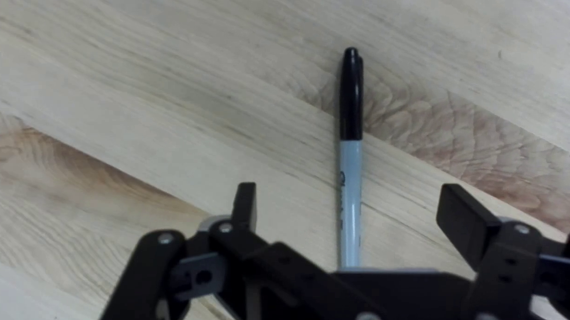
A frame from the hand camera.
> Camera distance of pixel (79,144)? Give it in inches. No need to be exact. Say it as you would aloud.
Eight inches.
> what depth is pixel (125,247) at
Give it in inches. No need to be exact. Say it as you would aloud.
Eight inches.
> distance from pixel (241,7) to pixel (157,228)? Give it in inches. No need to be exact. Say it as you would aloud.
Five inches.
> Which one is less deep in the scene, pixel (467,285) or pixel (157,228)?
Pixel (467,285).
> Estimate the real-world distance between pixel (14,6) and pixel (125,247). Give it in inches. No need to be exact. Say it as you would aloud.
Six inches.
> Measure the straight-line distance from pixel (467,285) to pixel (516,62). Give it in inches. No need to be exact. Say it as you would aloud.
Six inches.
> Depth reading at pixel (14,6)? Give it in inches. No need to be exact. Say it as you would aloud.
Eight inches.
> Give me the range from the camera to pixel (516,62). Give it in inches. No need to be exact. Say it as you would aloud.
Eight inches.
